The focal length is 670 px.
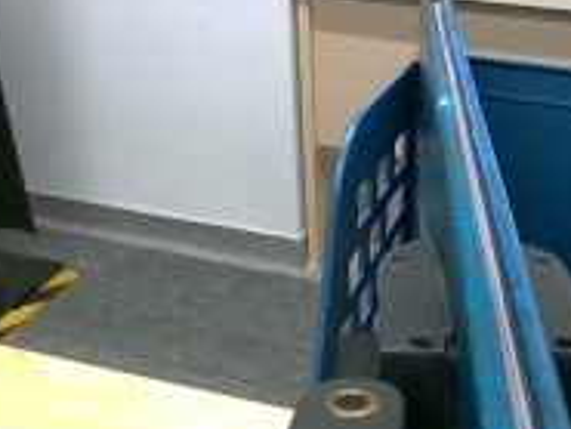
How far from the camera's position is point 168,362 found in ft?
4.610

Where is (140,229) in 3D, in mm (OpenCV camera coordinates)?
(-364, 43, 1829)

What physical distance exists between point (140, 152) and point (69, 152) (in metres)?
0.206

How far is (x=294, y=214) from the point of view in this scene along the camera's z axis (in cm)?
164.5

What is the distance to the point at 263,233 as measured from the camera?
170.2 cm

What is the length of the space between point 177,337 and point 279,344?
0.711 ft

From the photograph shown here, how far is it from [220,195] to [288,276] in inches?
10.16

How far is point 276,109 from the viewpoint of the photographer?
151.6 cm

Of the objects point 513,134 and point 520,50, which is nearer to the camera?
point 513,134

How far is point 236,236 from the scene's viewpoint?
5.643 ft

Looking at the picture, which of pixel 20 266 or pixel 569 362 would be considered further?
pixel 20 266

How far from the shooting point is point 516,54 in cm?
126.3

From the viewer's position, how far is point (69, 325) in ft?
5.033

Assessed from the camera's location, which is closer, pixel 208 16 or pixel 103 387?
pixel 103 387

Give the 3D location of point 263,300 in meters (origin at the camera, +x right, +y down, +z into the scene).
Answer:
(-0.044, 0.200, 1.567)

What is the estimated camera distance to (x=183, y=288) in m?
1.629

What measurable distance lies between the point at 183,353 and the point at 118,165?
0.570 metres

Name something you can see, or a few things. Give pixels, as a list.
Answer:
- thin blue book (489, 266)
